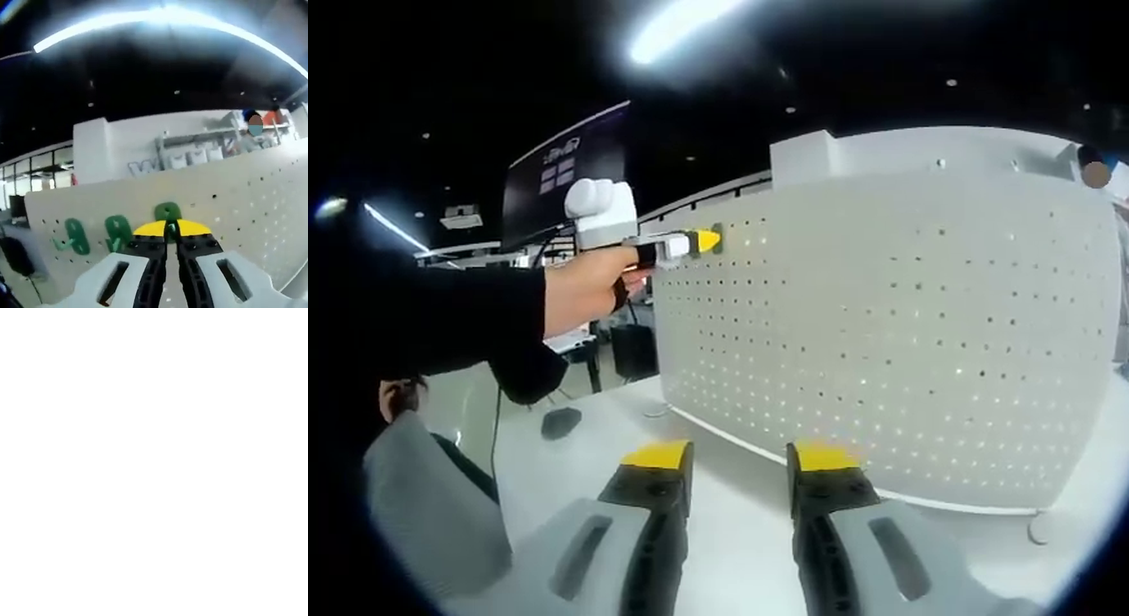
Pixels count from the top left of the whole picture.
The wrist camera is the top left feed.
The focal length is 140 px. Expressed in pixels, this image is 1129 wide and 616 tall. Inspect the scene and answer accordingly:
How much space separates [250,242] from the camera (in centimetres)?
11.6

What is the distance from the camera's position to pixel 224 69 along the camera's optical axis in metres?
1.854

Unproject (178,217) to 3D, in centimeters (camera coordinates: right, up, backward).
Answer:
(2.2, -6.1, -12.1)

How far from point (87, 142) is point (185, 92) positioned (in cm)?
212.1

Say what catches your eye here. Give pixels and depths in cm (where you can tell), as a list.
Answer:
- green hook (168, 213): 12.3 cm
- long light strip (173, 19)
- white pegboard (250, 192): 13.2 cm
- white wall (122, 138): 268.6 cm
- dark ceiling (154, 70): 184.8 cm

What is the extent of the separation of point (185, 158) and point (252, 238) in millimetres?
1982

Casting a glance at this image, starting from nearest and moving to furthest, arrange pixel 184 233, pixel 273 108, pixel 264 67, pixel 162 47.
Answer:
pixel 184 233 < pixel 162 47 < pixel 264 67 < pixel 273 108

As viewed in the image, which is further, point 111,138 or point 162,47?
point 111,138

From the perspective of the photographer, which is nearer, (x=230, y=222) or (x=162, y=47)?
(x=230, y=222)

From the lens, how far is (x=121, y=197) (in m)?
0.126

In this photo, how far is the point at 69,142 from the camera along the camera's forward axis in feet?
9.694

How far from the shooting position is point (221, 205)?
12.8 cm

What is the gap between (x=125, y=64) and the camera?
1656 mm

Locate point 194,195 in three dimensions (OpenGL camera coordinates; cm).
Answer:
(4.0, -4.2, -12.9)

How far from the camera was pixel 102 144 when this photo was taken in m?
2.453

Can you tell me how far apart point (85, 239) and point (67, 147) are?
364.0cm

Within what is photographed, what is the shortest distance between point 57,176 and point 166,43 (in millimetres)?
3737

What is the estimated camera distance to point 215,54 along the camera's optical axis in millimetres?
1584
